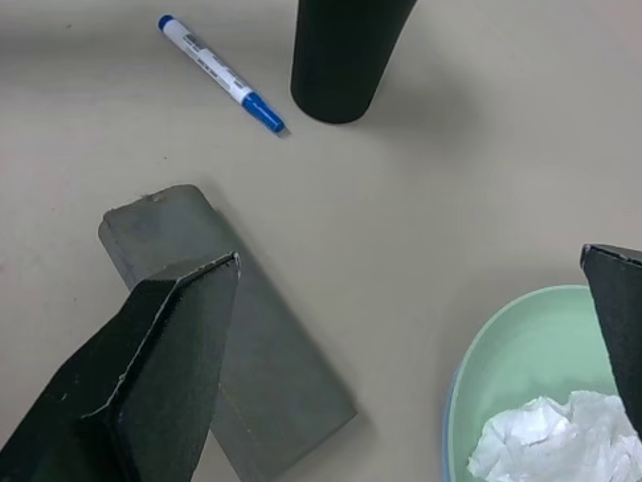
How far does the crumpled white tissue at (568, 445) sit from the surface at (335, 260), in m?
About 0.153m
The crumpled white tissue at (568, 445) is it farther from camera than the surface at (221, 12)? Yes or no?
No
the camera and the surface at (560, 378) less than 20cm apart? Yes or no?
No
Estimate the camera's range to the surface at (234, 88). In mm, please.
About 343mm
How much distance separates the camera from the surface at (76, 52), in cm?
About 34.7cm
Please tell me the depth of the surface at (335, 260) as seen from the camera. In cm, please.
About 30.4cm
